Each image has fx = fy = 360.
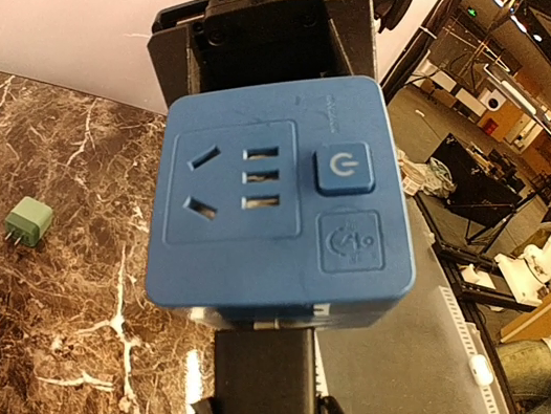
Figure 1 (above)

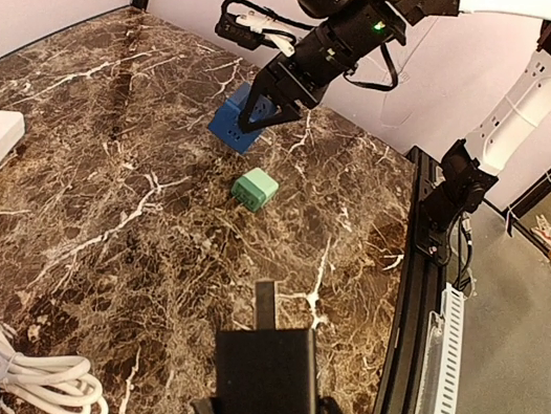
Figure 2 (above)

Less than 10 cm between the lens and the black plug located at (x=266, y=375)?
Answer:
yes
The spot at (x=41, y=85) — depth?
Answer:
42.9 cm or so.
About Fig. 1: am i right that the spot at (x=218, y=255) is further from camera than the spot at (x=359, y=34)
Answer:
no
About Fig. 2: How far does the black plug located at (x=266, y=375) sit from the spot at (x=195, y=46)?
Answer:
My estimate is 68.8 cm.
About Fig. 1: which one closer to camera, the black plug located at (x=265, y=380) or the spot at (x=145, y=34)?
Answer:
Should be the black plug located at (x=265, y=380).
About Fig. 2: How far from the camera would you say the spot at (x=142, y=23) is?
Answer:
64.0 cm, roughly.
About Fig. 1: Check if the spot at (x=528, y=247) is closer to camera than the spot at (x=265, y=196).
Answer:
no
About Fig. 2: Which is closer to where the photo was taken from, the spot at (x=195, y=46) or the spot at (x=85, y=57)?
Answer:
It looks like the spot at (x=85, y=57) is nearer.
